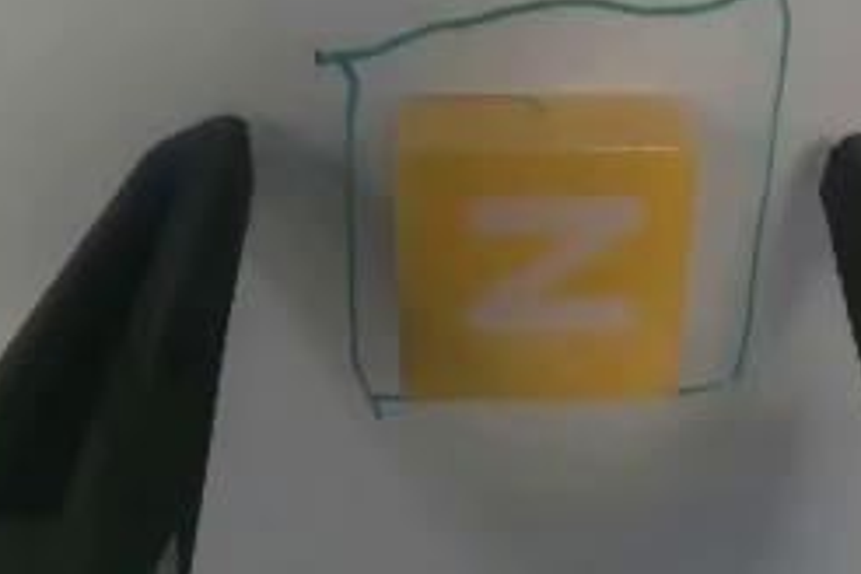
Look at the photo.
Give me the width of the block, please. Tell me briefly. Measured across, the block comes to 3.0 cm.
